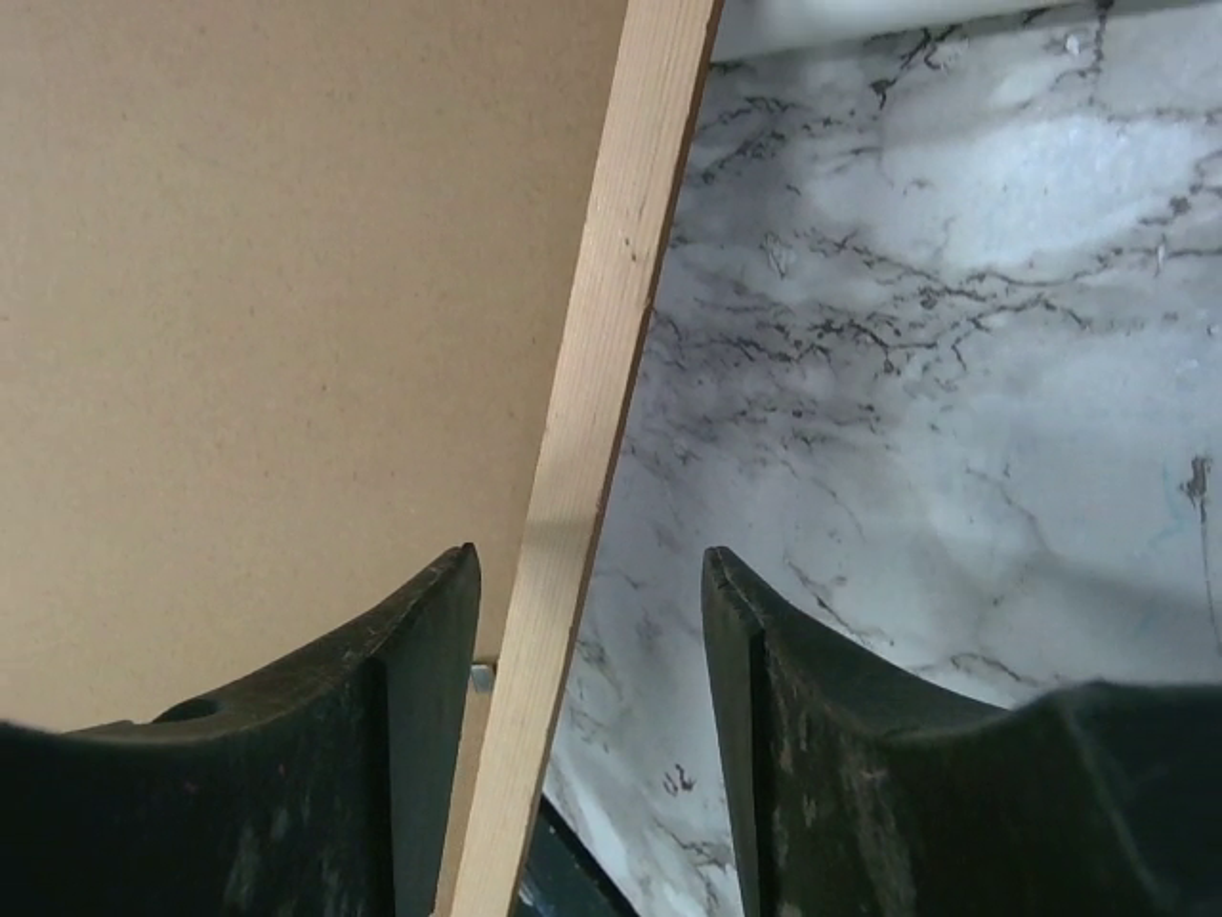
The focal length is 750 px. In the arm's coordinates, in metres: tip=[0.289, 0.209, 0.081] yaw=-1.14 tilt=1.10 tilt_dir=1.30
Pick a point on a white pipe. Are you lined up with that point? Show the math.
White pipe: pixel (770, 33)
Where the gripper would land, going straight down: (587, 561)
Offset right in the picture ≈ 0.002 m
Offset up in the picture ≈ 0.102 m
Picture right, in the arm's axes = (cos(yaw), sin(yaw)) = (cos(-1.14), sin(-1.14)) = (0.418, -0.909)
Picture up, in the arm's axes = (-sin(yaw), cos(yaw)) = (0.909, 0.418)
Move = offset right * picture right + offset up * picture up = 0.002 * (0.418, -0.909) + 0.102 * (0.909, 0.418) = (0.094, 0.041) m
New position = tip + move = (0.289, 0.209) + (0.094, 0.041) = (0.383, 0.250) m
Distance to move = sqrt(0.094^2 + 0.041^2) = 0.103 m
Lined up (within 0.02 m)? 0.103 >= 0.02, so no
